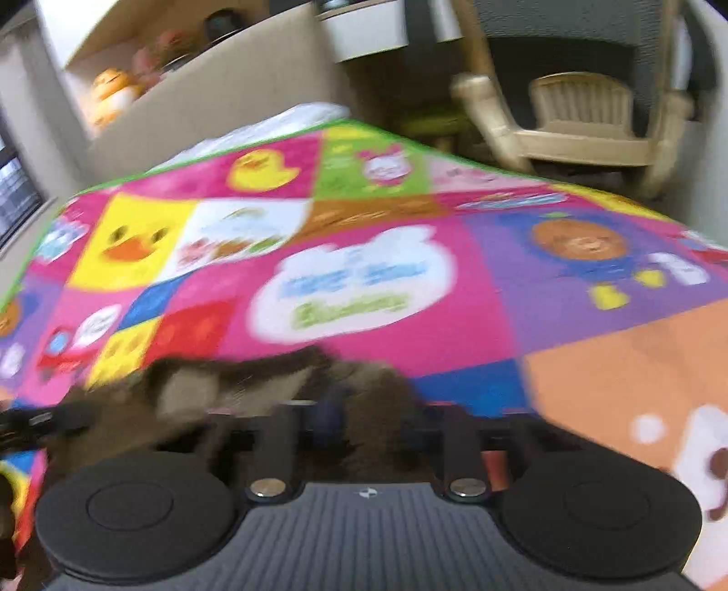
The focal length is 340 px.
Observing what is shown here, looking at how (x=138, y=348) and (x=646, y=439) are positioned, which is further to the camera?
(x=138, y=348)

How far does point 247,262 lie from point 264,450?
0.272 metres

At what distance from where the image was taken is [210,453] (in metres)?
0.063

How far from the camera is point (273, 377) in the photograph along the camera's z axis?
0.557 feet

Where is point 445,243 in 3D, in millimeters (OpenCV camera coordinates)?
(57, -51, 251)

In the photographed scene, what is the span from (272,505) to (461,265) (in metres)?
0.202

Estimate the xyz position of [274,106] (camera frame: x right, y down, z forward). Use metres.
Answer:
(-0.294, -0.632, 0.886)

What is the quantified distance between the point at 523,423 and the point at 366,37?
1.043 m

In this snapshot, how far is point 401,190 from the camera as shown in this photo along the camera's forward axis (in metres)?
0.512

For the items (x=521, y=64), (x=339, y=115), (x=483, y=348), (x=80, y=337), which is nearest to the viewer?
(x=483, y=348)

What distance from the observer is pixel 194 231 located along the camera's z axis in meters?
0.444

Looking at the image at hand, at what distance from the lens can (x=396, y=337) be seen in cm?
19.5

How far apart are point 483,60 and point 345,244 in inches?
19.55

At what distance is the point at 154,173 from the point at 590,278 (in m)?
0.674

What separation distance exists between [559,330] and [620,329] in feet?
0.128

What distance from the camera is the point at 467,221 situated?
0.927 ft

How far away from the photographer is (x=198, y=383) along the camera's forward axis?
6.93 inches

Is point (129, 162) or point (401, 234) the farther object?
point (129, 162)

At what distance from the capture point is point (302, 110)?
0.800m

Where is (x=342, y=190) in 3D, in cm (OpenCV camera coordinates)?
(-4.3, -19.0, 51.3)

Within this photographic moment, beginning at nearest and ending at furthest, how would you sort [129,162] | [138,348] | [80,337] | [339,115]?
[138,348] < [80,337] < [339,115] < [129,162]

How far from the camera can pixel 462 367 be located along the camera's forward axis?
0.558 feet
